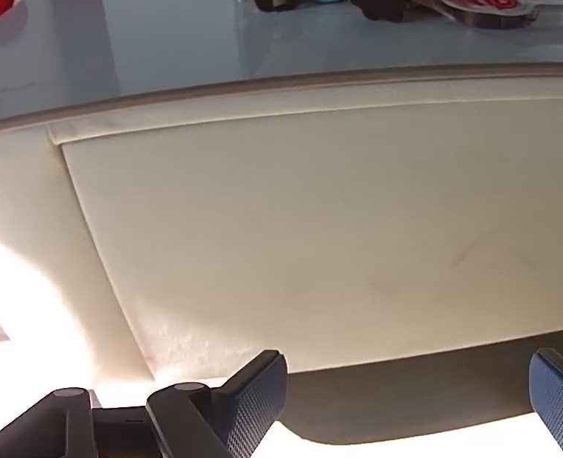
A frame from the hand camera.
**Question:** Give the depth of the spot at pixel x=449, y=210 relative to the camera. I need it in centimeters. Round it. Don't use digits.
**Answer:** thirty-three centimetres

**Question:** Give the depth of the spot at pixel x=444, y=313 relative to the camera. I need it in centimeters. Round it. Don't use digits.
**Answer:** thirty-nine centimetres

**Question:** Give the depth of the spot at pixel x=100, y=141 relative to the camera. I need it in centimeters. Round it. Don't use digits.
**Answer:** twenty-nine centimetres

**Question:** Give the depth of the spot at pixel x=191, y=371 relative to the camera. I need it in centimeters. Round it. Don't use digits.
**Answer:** forty-one centimetres

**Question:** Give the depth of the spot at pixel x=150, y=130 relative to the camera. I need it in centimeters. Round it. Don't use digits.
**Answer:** twenty-eight centimetres

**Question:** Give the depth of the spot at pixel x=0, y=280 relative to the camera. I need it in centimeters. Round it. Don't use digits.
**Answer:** thirty-five centimetres

